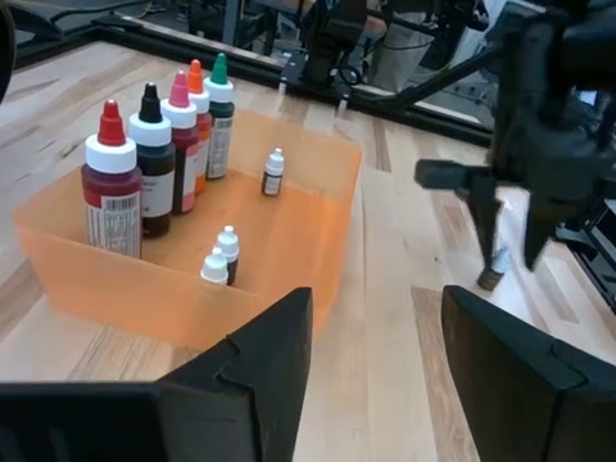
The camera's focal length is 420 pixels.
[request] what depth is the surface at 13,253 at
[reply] 31.0 cm
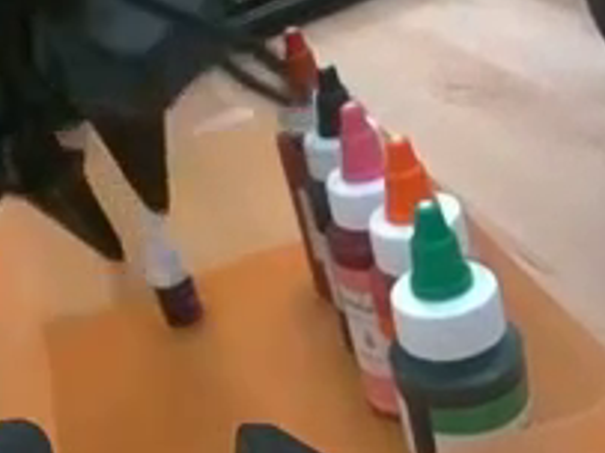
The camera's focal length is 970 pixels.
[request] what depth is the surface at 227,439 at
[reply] 38.1 cm
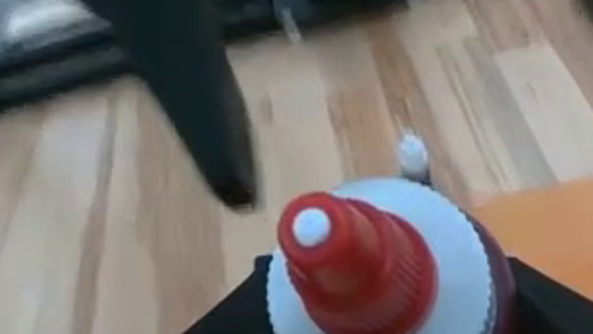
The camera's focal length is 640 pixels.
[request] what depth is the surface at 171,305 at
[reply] 40.5 cm
